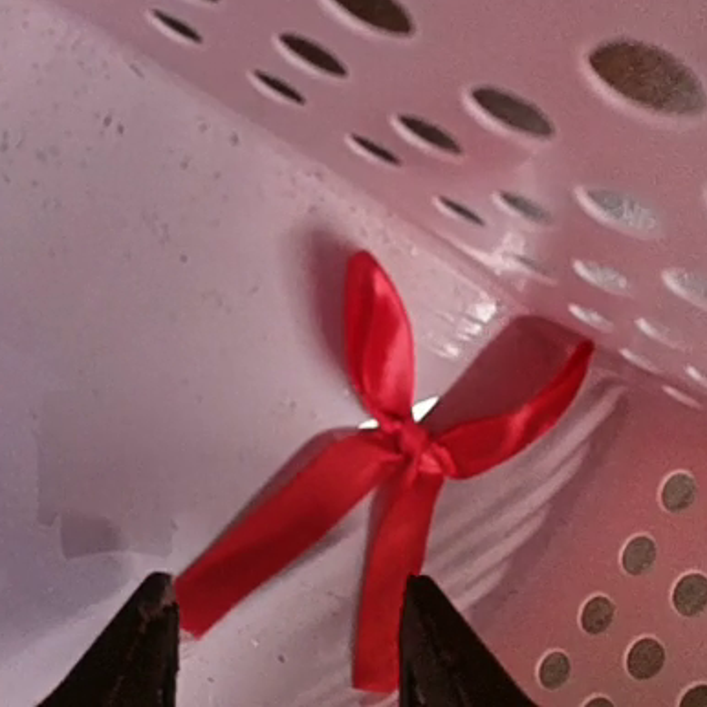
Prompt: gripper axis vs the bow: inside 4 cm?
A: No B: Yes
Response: B

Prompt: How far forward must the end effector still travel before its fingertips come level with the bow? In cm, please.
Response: 2.0 cm

